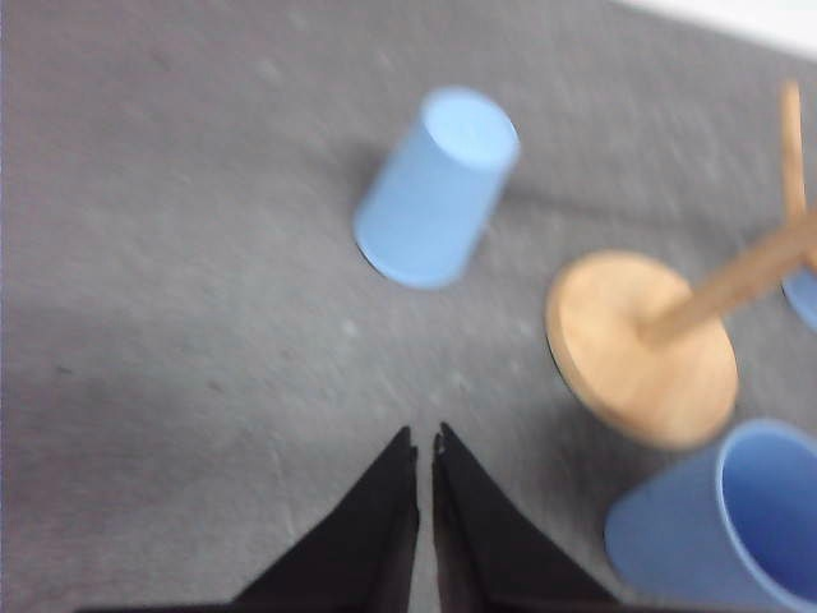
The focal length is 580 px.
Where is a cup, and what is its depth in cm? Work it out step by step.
Position in the image: (421, 217)
Edge pixels: (386, 163), (490, 212)
Size in pixels = sqrt((490 - 386)^2 + (212 - 163)^2) = 115 px
Actual size: about 7.2 cm
Distance = focal length * actual size / size in pixels = 580 * 7.2 / 115 = 36.3 cm
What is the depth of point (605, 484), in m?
0.367
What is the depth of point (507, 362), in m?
0.392
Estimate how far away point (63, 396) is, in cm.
29.6
